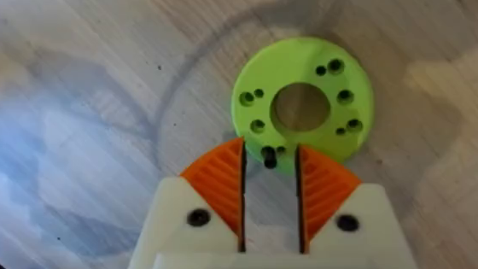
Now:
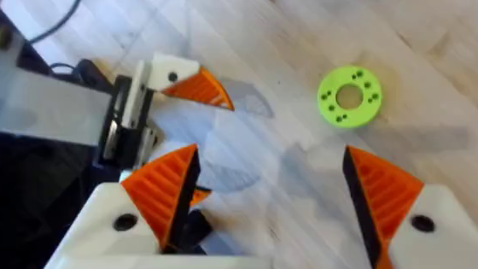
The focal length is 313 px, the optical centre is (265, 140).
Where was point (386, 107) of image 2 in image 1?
[378, 133]
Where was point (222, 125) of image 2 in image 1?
[55, 140]
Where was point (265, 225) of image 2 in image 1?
out of view
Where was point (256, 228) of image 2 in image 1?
out of view
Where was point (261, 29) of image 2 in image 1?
out of view
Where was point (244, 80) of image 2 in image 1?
[82, 53]
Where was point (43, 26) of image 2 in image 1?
out of view
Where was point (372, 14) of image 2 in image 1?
out of view
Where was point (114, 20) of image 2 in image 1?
out of view
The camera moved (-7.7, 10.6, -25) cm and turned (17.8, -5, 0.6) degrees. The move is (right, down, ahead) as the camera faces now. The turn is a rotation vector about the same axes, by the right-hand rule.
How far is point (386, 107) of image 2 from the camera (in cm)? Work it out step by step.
Match in image 1: (378, 133)
Lens distortion: small
With the camera's turn undone = (378, 133) rotated by (-17.8, 5, -0.6) degrees = (416, 233)
Disparity in y = 233 - 107 = 126 px
Pixels from centre = 233 - 140 = 93 px
Depth = (focal length * move down - pixels from centre * move ahead) / disparity = (313 * 10.6 - 93 * (-25)) / 126 = (3317.8 - (-2325)) / 126 = 5642.8 / 126 = 44.8 cm
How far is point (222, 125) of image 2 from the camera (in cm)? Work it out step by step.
Match in image 1: (55, 140)
Lens distortion: small
With the camera's turn undone = (55, 140) rotated by (-17.8, 5, -0.6) degrees = (84, 240)
Disparity in x = 84 - 222 = -138 px
Pixels from centre = 84 - 265 = -181 px
Depth = (focal length * move right - pixels from centre * move ahead) / disparity = (313 * (-7.7) - (-181) * (-25)) / (-138) = (-2410.1 - 4525) / (-138) = -6935.1 / (-138) = 50.3 cm
